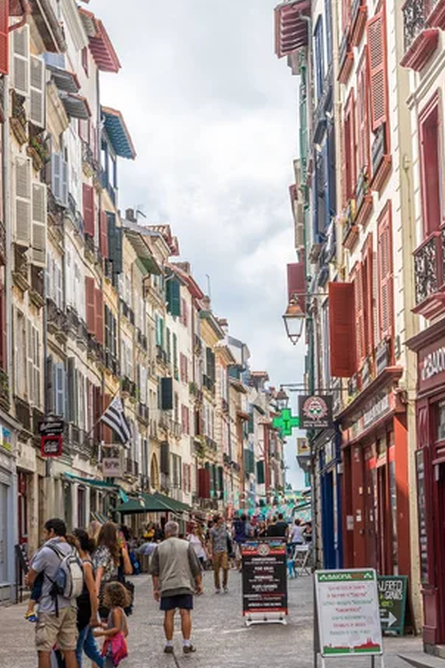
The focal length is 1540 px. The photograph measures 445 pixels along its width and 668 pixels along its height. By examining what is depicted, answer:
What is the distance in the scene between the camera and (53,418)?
3870 centimetres

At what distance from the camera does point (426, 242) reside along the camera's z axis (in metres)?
18.1

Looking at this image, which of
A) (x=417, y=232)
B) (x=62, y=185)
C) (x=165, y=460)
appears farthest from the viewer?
(x=165, y=460)

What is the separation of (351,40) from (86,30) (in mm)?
25897

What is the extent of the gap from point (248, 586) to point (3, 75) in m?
15.9

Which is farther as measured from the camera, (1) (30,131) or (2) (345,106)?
(1) (30,131)

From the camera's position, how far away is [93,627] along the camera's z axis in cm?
1507

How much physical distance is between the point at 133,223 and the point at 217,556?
31055mm

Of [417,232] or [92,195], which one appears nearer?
[417,232]

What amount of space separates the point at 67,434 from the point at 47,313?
14.8 feet

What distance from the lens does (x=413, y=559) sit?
2094 centimetres

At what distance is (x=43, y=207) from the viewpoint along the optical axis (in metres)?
37.3

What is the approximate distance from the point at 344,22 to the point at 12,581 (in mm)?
14195

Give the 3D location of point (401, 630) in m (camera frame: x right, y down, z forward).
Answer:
(2.39, 3.96, 20.46)

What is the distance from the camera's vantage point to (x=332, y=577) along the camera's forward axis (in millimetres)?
15547

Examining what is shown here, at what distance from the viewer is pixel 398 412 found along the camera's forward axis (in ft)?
69.6

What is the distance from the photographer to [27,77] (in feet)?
122

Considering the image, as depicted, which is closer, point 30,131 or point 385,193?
point 385,193

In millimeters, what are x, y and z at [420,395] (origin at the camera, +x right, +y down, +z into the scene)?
(2379, 743, 18450)

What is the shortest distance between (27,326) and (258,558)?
1475 centimetres

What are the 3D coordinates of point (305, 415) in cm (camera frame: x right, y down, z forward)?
(165, 161, 3049)

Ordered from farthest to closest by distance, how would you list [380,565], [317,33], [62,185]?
[62,185]
[317,33]
[380,565]

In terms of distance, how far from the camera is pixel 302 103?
43.6 metres
